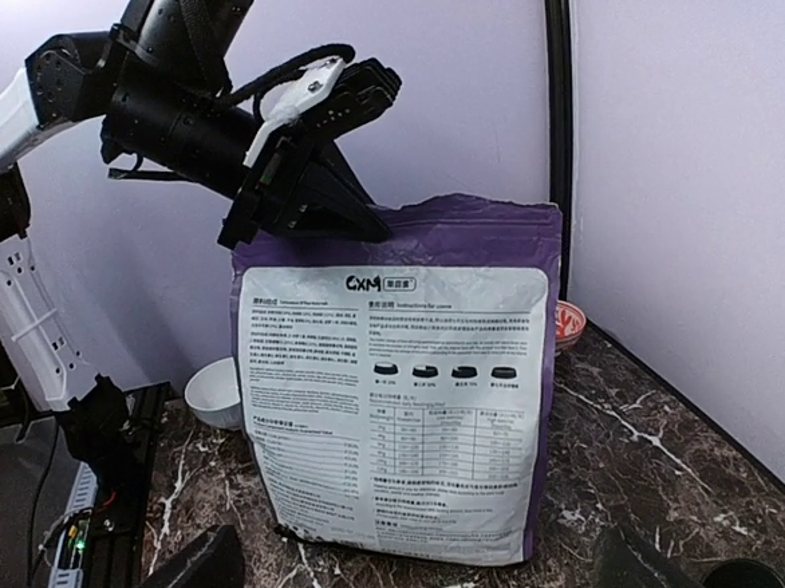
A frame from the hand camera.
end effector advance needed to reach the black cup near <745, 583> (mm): 86
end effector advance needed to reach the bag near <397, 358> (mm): 226
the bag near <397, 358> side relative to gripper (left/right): left
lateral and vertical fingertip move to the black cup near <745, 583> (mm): right: 267, then down: 218
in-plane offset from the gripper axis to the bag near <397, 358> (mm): left: 15, then down: 79
